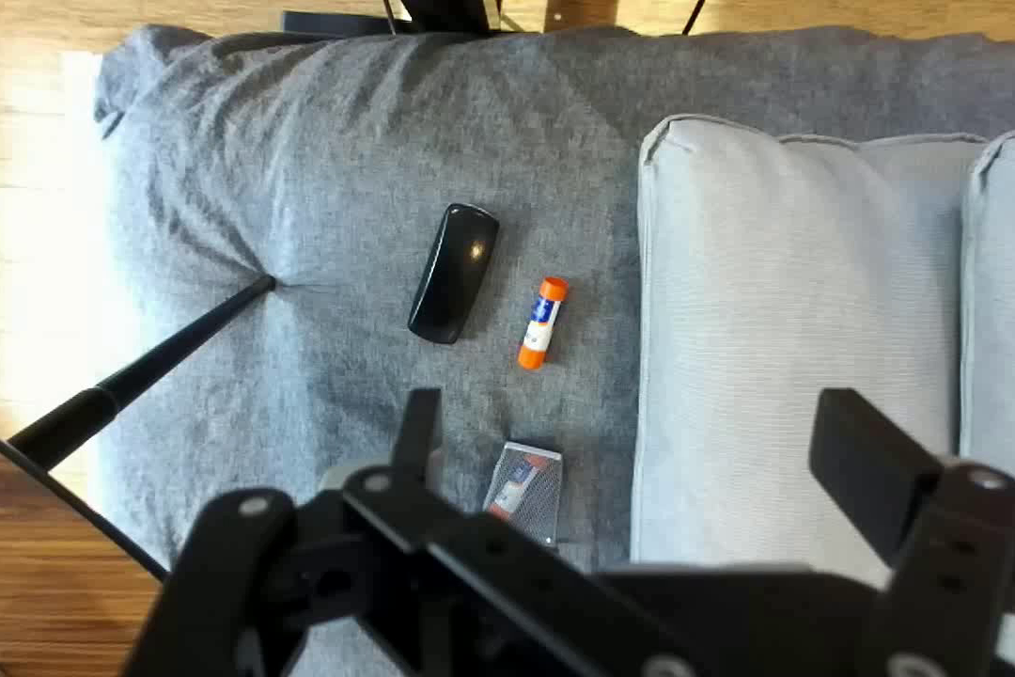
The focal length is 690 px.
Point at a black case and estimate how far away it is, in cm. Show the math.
Pixel: (454, 273)
Edges: (428, 341), (478, 208)
Span in the image = sqrt((478 - 428)**2 + (341 - 208)**2) = 142 px
Actual span ~ 15.9 cm
Distance from the camera = focal length * actual span / span in the image = 690 * 15.9 / 142 = 77.3 cm
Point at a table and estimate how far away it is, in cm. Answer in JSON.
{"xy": [5, 526], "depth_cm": 33.6}
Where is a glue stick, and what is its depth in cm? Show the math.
Pixel: (541, 323)
Edges: (527, 369), (557, 278)
Span in the image = sqrt((557 - 527)**2 + (369 - 278)**2) = 96 px
Actual span ~ 10.8 cm
Distance from the camera = focal length * actual span / span in the image = 690 * 10.8 / 96 = 77.6 cm
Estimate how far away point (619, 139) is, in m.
0.759
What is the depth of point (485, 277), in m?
0.782
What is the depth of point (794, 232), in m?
0.592
